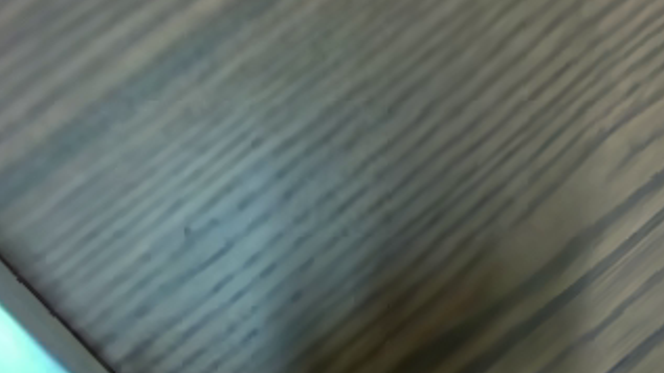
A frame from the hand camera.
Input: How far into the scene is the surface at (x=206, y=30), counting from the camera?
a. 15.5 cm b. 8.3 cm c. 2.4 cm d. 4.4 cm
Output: a
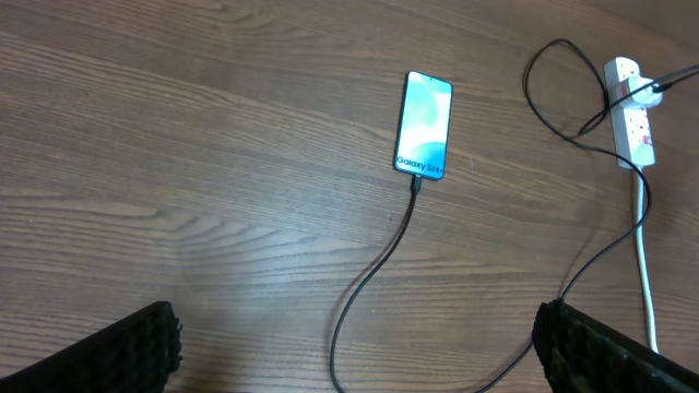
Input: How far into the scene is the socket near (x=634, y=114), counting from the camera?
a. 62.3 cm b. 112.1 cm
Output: a
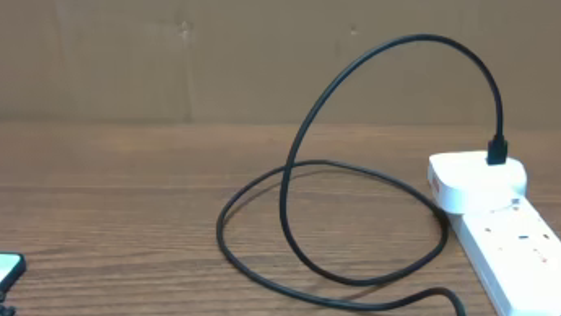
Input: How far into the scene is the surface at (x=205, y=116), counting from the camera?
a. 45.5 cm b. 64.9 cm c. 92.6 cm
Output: b
